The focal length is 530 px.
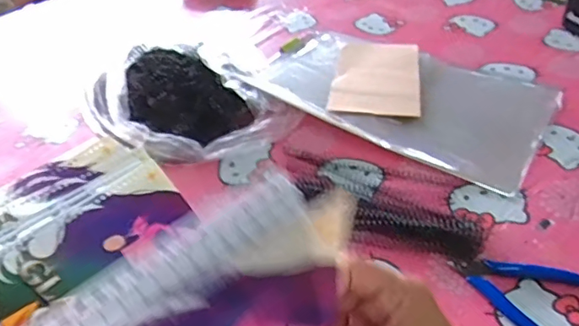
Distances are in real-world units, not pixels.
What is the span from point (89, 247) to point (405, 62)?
52.2cm

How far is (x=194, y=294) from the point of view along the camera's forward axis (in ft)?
0.582

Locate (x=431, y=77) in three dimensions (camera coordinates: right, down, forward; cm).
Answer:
(20.3, -12.2, 76.0)

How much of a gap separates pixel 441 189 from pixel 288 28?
0.493 meters

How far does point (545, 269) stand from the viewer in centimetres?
50.9

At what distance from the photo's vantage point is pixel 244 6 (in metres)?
1.071

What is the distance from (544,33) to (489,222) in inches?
17.70

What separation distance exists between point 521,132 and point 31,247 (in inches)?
23.25

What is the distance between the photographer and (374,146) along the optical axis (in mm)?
671

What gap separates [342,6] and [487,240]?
613 mm

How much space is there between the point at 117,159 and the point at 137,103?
17.9 centimetres

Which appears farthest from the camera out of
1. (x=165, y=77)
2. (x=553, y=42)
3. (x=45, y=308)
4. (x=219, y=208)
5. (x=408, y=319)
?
(x=553, y=42)

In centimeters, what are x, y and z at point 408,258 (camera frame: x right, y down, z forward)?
(12.1, 9.6, 54.0)

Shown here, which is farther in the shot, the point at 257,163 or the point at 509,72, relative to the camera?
the point at 509,72

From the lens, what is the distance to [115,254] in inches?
20.25

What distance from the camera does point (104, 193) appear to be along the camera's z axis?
1.732 feet

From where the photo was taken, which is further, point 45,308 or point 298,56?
point 298,56

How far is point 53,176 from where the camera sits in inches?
21.67

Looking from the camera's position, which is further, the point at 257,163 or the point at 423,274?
the point at 257,163

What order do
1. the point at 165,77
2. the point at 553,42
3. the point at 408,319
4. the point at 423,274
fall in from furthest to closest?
the point at 553,42 > the point at 165,77 > the point at 423,274 > the point at 408,319

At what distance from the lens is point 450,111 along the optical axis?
0.718 m

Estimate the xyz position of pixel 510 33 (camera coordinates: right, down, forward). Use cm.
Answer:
(36.4, -21.3, 87.8)

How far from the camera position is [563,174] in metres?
0.605
